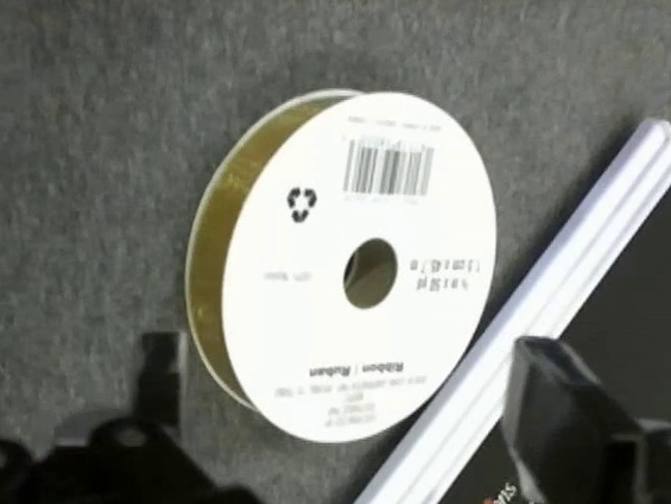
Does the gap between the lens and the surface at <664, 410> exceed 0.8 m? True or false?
False.
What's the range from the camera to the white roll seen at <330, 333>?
0.247 m.
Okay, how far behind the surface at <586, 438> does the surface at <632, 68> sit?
0.206 m.
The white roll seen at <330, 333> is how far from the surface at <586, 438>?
0.109 m.
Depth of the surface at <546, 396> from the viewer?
0.162 m.
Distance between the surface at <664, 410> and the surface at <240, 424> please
0.210 m.
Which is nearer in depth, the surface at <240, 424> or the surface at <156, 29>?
The surface at <156, 29>.
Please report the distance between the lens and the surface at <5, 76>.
0.194 m.
